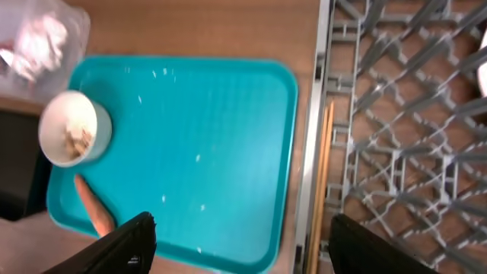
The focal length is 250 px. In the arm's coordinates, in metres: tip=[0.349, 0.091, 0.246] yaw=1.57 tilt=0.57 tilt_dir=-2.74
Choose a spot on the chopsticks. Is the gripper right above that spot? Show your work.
Chopsticks: pixel (323, 175)
Spot straight below the gripper: (286, 179)
Offset right in the image ≈ 0.046 m
Offset up in the image ≈ 0.008 m
Image right, in the arm's axes = (cos(yaw), sin(yaw)) = (cos(1.57), sin(1.57)) = (0.001, 1.000)
Image up, in the arm's axes = (-sin(yaw), cos(yaw)) = (-1.000, 0.001)
Move = offset right * image right + offset up * image up = 0.046 * (0.001, 1.000) + 0.008 * (-1.000, 0.001) = (-0.008, 0.046) m
New position = tip + move = (0.349, 0.091) + (-0.008, 0.046) = (0.341, 0.137) m
Length of the move = sqrt((-0.008)^2 + 0.046^2) = 0.047 m
Lined up (within 0.02 m)? 0.047 >= 0.02, so no
